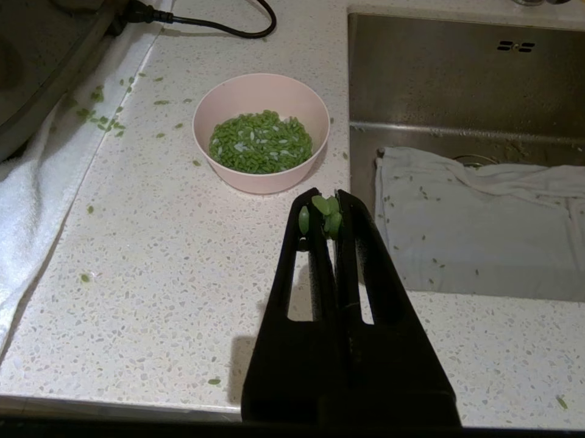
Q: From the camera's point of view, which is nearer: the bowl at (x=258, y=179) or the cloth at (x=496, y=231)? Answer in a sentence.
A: Between the cloth at (x=496, y=231) and the bowl at (x=258, y=179), the nearer to the camera turns out to be the bowl.
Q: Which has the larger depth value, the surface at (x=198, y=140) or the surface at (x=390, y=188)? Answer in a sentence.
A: Ranking the surface at (x=198, y=140) and the surface at (x=390, y=188) by depth, the farther comes out as the surface at (x=390, y=188).
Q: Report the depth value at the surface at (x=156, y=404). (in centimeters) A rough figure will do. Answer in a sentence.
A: Seen from the camera, the surface at (x=156, y=404) lies at a depth of 26 centimeters.
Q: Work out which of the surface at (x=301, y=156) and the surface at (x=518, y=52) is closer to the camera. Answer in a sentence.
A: Between the surface at (x=301, y=156) and the surface at (x=518, y=52), the one that comes first in depth is the surface at (x=301, y=156).
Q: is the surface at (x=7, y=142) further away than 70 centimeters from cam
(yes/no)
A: no
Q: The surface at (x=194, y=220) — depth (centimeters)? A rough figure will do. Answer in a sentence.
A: The surface at (x=194, y=220) sits 33 centimeters from the camera.
